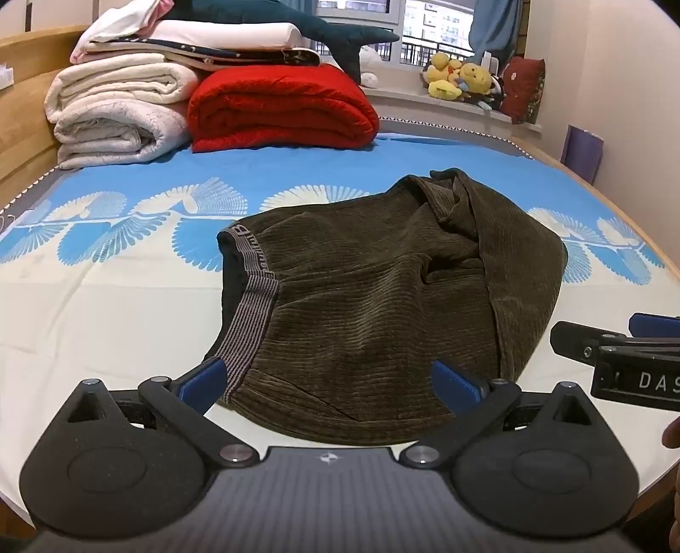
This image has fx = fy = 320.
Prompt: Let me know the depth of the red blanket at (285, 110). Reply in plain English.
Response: Relative to the camera, the red blanket at (285, 110) sits at a depth of 79.1 centimetres.

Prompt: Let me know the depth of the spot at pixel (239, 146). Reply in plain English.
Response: Relative to the camera, the spot at pixel (239, 146) sits at a depth of 86.0 centimetres.

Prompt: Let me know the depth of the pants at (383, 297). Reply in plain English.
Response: Relative to the camera, the pants at (383, 297) sits at a depth of 35.9 centimetres.

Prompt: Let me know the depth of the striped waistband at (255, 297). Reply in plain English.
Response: Relative to the camera, the striped waistband at (255, 297) sits at a depth of 36.7 centimetres.

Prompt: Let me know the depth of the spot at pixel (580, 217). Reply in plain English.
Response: Relative to the camera, the spot at pixel (580, 217) sits at a depth of 71.6 centimetres.

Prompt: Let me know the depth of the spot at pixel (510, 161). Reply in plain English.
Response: Relative to the camera, the spot at pixel (510, 161) sits at a depth of 103.3 centimetres.

